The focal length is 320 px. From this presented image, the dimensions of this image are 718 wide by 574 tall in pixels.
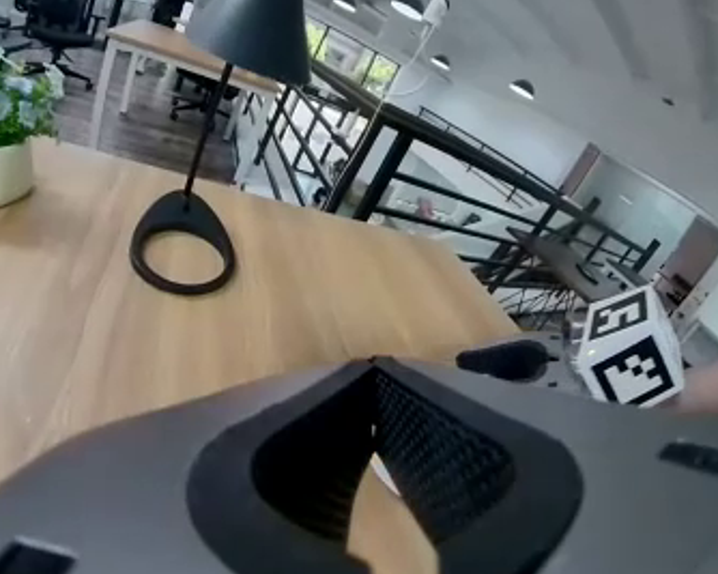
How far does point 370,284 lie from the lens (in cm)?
60.1

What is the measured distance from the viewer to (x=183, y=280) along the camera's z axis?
0.396 m

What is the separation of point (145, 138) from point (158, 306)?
7.563 ft

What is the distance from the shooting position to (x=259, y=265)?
49.1 centimetres

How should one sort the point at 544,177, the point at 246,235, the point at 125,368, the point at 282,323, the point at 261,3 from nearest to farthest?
the point at 261,3, the point at 125,368, the point at 282,323, the point at 246,235, the point at 544,177

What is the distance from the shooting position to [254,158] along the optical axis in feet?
7.293

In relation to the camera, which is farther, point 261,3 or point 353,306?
point 353,306

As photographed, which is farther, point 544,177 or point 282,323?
point 544,177

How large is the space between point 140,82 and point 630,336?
3.988 meters

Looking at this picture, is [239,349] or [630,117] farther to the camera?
[630,117]

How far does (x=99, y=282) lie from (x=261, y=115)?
5.694 feet

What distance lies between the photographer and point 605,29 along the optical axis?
2660 millimetres

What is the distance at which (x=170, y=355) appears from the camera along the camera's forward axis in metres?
0.322

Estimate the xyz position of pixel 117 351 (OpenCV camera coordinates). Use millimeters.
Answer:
(-236, 76, 289)

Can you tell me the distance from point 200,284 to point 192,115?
9.926ft

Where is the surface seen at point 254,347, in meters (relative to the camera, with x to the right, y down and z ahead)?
(-0.122, 0.074, 0.386)

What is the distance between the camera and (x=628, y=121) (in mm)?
4197

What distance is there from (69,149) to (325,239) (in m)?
0.509

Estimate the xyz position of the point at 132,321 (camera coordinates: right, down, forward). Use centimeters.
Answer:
(-24.2, 4.9, 32.0)

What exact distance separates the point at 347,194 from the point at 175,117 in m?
2.154

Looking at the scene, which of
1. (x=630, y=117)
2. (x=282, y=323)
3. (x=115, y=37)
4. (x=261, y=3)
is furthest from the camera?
(x=630, y=117)

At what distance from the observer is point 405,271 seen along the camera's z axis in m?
0.697

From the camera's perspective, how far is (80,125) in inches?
63.21
